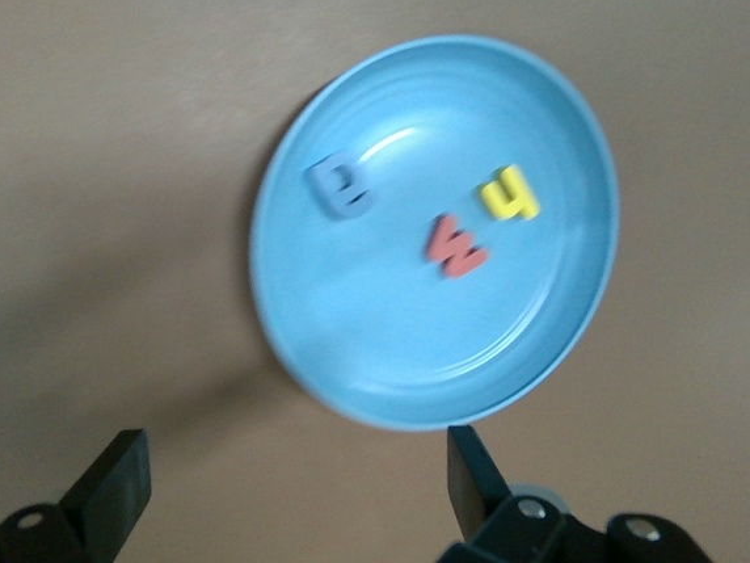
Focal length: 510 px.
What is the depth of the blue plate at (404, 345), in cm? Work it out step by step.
Physical size ≈ 19.6 cm
Edges: (434, 37), (434, 428)
Size in pixels = 428 - 37 = 391 px
Depth = focal length × physical size / size in pixels = 510 × 19.6 / 391 = 25.6 cm
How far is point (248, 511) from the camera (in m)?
0.276
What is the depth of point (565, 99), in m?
0.254
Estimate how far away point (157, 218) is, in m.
0.235
